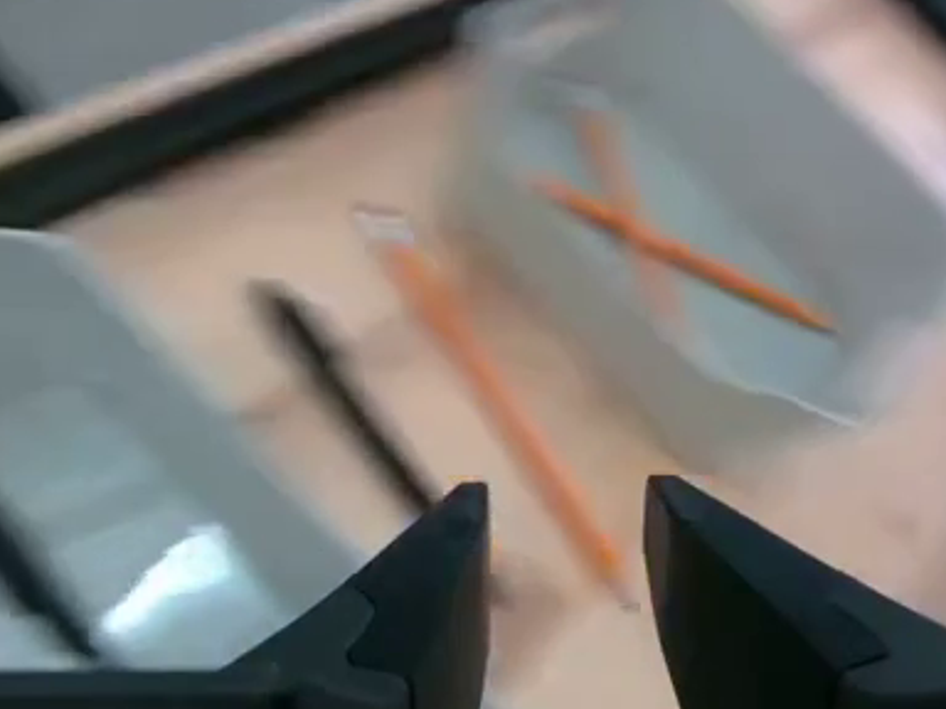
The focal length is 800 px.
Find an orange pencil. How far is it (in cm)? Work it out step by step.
Pixel: (388, 230)
Endpoints: (370, 208), (631, 602)
Size in the image = sqrt((631 - 370)**2 + (602 - 208)**2) = 473 px
Physical size ~ 18.7 cm
Depth = focal length * physical size / size in the image = 800 * 18.7 / 473 = 31.6 cm
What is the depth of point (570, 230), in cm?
28.7
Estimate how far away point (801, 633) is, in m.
0.064
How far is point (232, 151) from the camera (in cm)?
32.1
